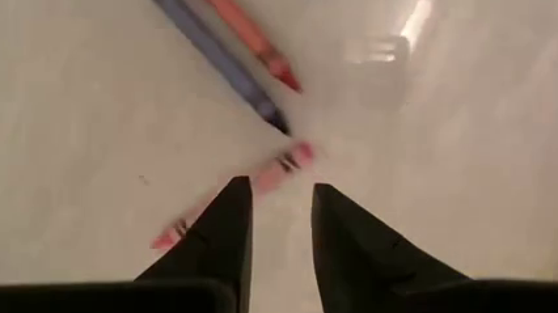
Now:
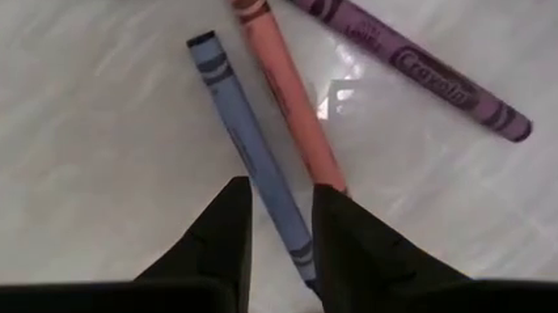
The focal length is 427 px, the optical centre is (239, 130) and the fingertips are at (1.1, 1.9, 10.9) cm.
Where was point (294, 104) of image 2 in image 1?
[218, 0]
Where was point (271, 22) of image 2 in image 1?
out of view
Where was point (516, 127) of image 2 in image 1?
out of view
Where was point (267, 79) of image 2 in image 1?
out of view
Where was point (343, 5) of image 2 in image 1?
out of view
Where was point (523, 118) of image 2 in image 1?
out of view
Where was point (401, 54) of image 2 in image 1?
out of view
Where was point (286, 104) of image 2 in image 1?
[213, 2]
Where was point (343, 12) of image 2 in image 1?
out of view
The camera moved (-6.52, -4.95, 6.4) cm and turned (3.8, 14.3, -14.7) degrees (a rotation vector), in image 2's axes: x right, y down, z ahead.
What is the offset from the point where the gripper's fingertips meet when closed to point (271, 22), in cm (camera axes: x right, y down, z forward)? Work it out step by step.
In image 1: out of view, so can't triangulate
Depth by eye ≈ 12.7 cm
Right of the camera = (x − centre x) × depth ÷ focal length = (271 − 239) × 12.7 ÷ 427 = 1.0 cm
Down from the camera = (y − centre y) × depth ÷ focal length = (22 − 130) × 12.7 ÷ 427 = -3.2 cm
Offset = (right, down, depth) − fingertips = (1.0, -3.2, 12.7) − (1.1, 1.9, 10.9) = (-0.1, -5.1, 1.8) cm
Is that point where the fingertips would close? no
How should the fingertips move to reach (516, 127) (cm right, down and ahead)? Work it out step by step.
In image 1: out of view, so can't triangulate
Depth by eye ≈ 14.4 cm
Right of the camera ≈ 9.5 cm
Down from the camera ≈ -0.1 cm
Offset = (right, down, depth) − fingertips = (9.5, -0.1, 14.4) − (1.1, 1.9, 10.9) = (8.4, -2.0, 3.5) cm
Is that point where the fingertips would close? no
